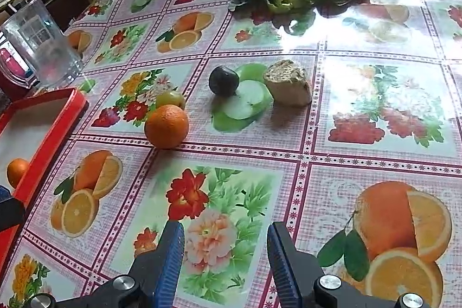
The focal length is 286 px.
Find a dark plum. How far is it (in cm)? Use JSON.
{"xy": [223, 80], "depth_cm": 24.1}
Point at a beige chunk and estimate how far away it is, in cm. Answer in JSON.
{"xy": [288, 89], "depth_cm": 20.7}
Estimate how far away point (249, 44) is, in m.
0.29
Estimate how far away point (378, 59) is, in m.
0.22
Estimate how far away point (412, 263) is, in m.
0.12
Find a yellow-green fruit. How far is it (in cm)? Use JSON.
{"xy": [171, 99], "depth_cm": 24.2}
